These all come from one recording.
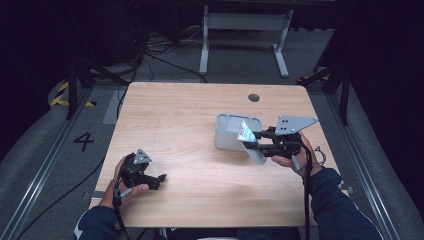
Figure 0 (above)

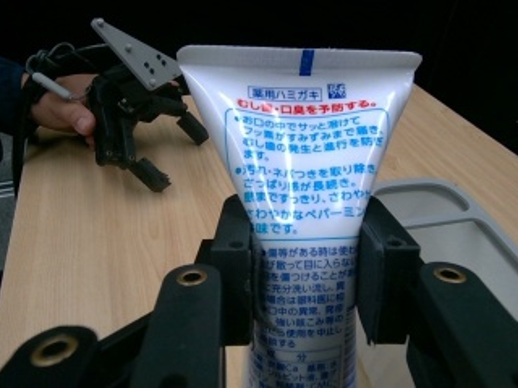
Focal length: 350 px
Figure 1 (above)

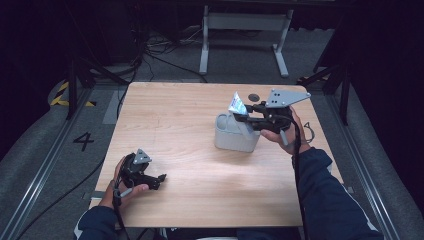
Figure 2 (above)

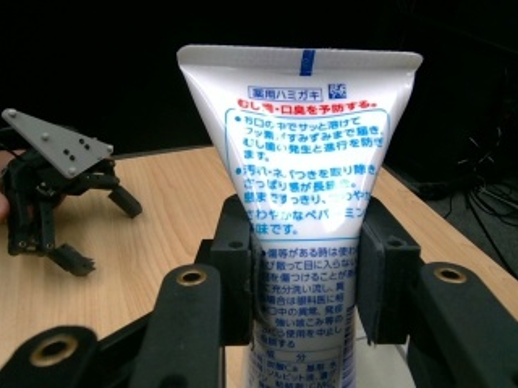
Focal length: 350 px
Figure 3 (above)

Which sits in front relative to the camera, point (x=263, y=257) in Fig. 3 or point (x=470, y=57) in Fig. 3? point (x=263, y=257) in Fig. 3
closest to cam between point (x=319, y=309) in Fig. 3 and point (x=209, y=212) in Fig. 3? point (x=319, y=309) in Fig. 3
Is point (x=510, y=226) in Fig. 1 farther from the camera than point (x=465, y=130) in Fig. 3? no
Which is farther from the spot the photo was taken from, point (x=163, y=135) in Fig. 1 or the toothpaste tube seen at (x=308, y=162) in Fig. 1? point (x=163, y=135) in Fig. 1
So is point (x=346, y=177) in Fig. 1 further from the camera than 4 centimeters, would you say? yes
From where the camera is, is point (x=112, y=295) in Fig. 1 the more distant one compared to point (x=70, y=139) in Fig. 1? no
